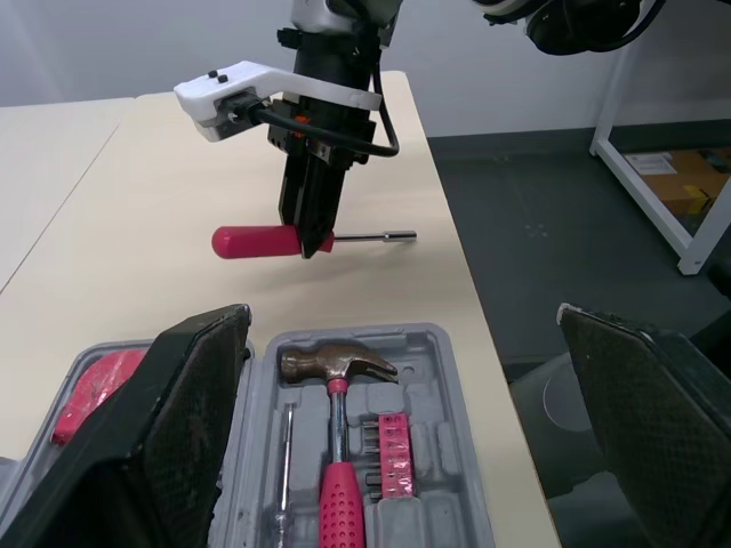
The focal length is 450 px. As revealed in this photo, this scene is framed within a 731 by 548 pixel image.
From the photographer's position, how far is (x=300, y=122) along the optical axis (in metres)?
0.245

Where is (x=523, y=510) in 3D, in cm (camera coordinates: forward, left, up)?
(22.7, -7.9, -11.8)

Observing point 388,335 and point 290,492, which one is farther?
point 388,335

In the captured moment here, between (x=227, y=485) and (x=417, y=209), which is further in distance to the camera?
(x=417, y=209)

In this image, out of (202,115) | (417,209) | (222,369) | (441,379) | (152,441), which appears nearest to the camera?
(152,441)

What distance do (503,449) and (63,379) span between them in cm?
28.3

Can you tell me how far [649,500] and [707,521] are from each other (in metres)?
0.012

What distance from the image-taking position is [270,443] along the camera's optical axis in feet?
0.809

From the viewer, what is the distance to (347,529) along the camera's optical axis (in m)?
0.211

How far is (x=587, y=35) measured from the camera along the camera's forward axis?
27.0 centimetres

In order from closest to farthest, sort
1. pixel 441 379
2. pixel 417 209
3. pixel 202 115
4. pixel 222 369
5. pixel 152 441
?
1. pixel 152 441
2. pixel 222 369
3. pixel 202 115
4. pixel 441 379
5. pixel 417 209

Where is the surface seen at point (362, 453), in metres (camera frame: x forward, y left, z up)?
(0.245, 0.002, -0.096)

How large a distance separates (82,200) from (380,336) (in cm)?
36.2

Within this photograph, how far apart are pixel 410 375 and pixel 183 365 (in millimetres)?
224

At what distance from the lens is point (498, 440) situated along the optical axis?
0.831 ft

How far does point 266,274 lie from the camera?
35.7 cm

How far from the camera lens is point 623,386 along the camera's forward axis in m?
0.078

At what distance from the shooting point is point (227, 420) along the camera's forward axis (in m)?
0.086

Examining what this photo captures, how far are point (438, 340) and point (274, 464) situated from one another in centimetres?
12.0

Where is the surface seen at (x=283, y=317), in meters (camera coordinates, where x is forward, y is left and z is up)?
(0.324, 0.060, -0.029)

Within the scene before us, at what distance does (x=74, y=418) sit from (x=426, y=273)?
0.249 m

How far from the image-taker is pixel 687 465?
0.207 feet

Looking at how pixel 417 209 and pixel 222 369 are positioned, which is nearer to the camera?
pixel 222 369
